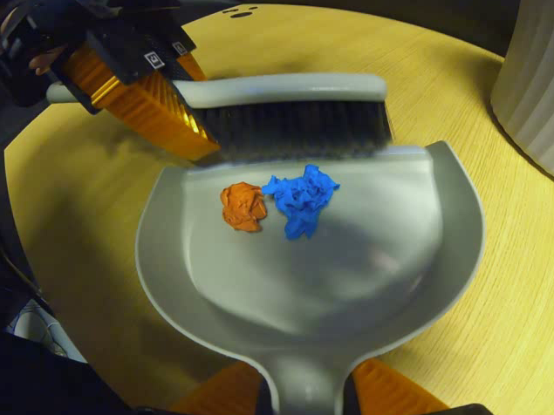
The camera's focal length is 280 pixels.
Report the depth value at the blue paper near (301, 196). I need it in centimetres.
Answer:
16.5 centimetres
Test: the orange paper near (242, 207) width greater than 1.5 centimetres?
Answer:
Yes
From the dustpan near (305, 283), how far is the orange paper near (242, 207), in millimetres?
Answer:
64 millimetres
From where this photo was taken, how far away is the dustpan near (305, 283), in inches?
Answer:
5.9 inches
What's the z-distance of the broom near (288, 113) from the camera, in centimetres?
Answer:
15.4 centimetres
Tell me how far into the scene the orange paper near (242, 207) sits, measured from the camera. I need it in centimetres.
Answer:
16.6 centimetres
